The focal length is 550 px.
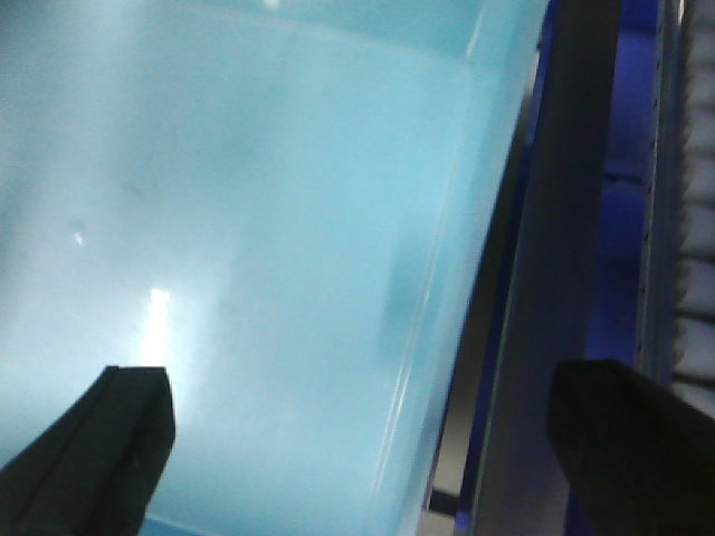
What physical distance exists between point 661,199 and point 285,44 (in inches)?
8.61

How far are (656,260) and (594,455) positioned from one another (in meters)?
0.240

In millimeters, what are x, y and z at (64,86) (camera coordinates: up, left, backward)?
(77, 138, -265)

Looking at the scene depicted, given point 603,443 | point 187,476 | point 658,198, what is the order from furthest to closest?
point 658,198
point 187,476
point 603,443

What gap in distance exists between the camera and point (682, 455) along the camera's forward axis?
0.080 m

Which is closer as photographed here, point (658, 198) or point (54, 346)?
point (54, 346)

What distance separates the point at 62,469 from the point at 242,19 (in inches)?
9.20

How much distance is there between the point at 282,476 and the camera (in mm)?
226

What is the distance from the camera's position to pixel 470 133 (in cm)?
26.1

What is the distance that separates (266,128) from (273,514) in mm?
164

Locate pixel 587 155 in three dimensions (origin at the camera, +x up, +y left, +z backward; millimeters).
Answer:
(48, -116, -283)

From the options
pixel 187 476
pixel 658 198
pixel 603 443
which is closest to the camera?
pixel 603 443

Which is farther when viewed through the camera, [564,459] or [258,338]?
[258,338]

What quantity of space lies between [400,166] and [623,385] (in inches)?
6.52

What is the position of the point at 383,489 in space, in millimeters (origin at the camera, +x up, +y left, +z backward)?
(-98, -11, -227)

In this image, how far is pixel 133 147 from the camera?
0.842 ft

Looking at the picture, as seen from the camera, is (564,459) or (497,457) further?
(497,457)

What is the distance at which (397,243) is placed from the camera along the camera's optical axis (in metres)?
0.244

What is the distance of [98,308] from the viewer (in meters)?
0.242

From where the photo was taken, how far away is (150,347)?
239 millimetres

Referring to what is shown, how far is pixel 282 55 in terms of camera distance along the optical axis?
0.853ft

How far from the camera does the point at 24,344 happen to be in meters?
0.241

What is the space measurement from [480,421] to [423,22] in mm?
180
